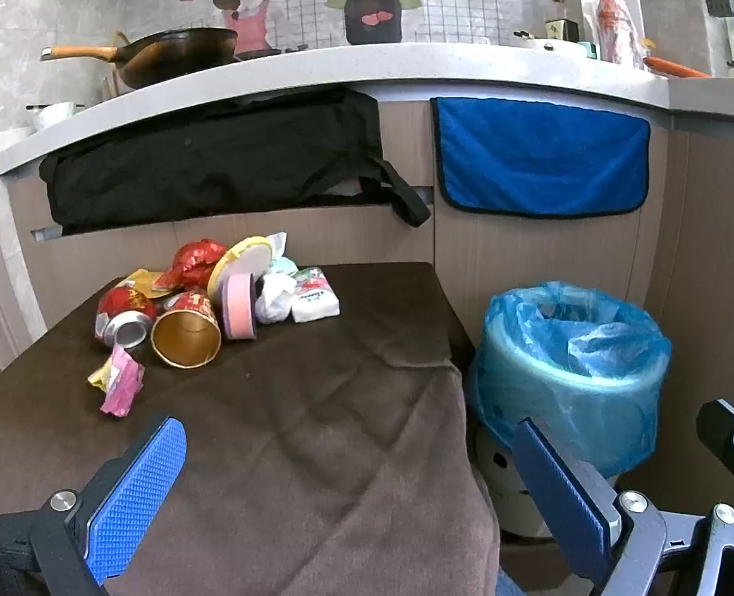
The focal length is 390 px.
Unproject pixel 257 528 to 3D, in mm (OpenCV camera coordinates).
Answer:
(-68, 147, 210)

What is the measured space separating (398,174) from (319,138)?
125 mm

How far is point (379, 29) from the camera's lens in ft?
2.976

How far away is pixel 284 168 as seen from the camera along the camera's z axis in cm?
54.7

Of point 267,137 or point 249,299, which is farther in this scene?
point 267,137

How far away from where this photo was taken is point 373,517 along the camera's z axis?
0.718ft

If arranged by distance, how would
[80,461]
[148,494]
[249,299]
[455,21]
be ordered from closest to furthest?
1. [148,494]
2. [80,461]
3. [249,299]
4. [455,21]

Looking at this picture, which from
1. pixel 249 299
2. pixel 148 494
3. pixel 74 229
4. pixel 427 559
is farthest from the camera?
pixel 74 229

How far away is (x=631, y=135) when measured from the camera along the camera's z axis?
46.8cm

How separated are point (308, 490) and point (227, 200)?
1.556 ft

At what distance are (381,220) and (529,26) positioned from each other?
0.849 metres

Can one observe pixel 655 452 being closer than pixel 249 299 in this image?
No

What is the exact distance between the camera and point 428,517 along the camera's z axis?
21.6 centimetres

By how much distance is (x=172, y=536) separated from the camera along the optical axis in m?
0.196

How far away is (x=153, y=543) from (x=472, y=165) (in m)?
0.557

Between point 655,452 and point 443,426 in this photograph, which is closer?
point 443,426

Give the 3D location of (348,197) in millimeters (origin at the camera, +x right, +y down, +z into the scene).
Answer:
(-28, -152, 577)

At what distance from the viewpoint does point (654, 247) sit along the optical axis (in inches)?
21.54

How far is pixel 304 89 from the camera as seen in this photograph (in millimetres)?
503

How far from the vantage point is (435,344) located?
15.68 inches

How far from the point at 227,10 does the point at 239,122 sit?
2.450 ft

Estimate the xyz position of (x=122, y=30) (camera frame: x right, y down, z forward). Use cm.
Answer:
(-81.6, -92.2, 89.3)

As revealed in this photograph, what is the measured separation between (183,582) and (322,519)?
0.326 ft
